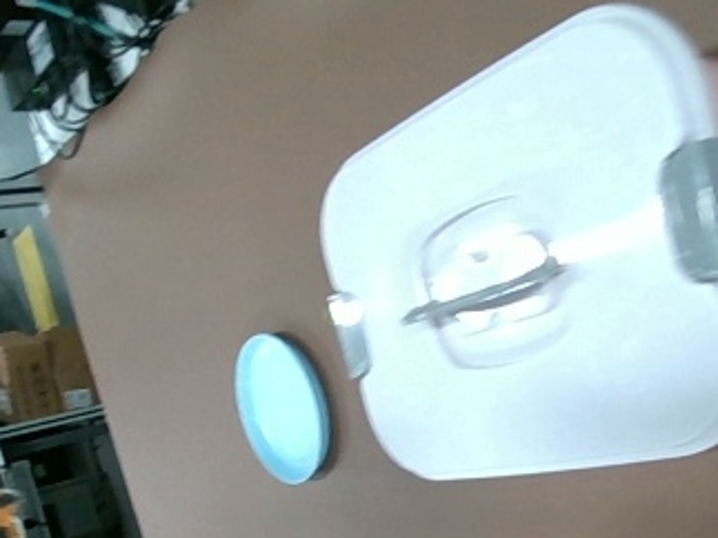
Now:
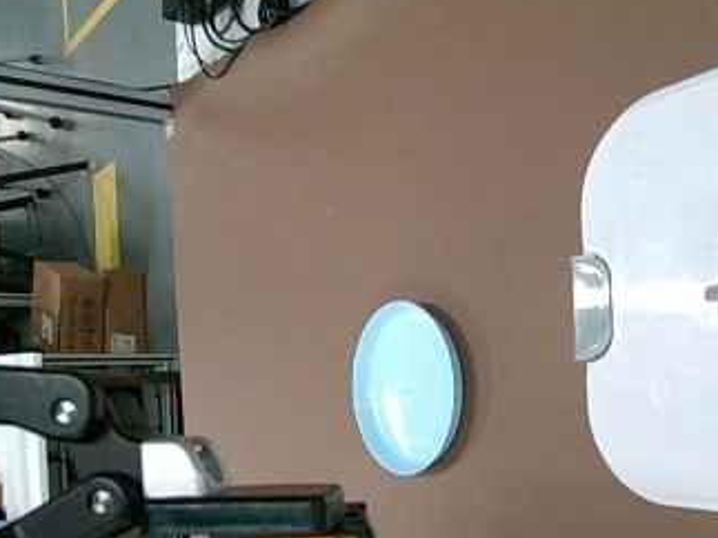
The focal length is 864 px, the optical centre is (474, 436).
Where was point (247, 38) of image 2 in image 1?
[87, 118]
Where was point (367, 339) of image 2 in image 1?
[243, 371]
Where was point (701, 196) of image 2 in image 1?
[398, 236]
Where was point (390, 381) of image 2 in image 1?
[268, 404]
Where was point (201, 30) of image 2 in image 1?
[46, 115]
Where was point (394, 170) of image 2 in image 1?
[230, 219]
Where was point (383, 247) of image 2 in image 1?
[238, 288]
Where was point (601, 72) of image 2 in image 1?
[359, 113]
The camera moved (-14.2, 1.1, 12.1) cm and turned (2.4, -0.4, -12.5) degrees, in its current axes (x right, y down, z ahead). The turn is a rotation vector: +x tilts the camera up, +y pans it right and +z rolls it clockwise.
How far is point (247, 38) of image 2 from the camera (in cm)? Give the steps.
In image 1: (87, 118)
Lens distortion: small
Without the rotation = (87, 118) rotated by (-2.4, 0.4, 12.5) degrees = (173, 85)
Shift in x = 173 − 247 = -74 px
Pixels from centre = 173 − 474 = -301 px
Depth = (focal length × move right − pixels from centre × move ahead) / shift = (864 × (-14.2) − (-301) × 12.1) / (-74) = (-12268.8 − (-3642.1)) / (-74) = -8626.7 / (-74) = 116.6 cm
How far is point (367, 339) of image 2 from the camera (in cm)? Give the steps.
In image 1: (243, 371)
Lens distortion: small
Without the rotation = (243, 371) rotated by (-2.4, 0.4, 12.5) degrees = (266, 360)
Shift in x = 266 − 367 = -101 px
Pixels from centre = 266 − 474 = -208 px
Depth = (focal length × move right − pixels from centre × move ahead) / shift = (864 × (-14.2) − (-208) × 12.1) / (-101) = (-12268.8 − (-2516.8)) / (-101) = -9752 / (-101) = 96.6 cm
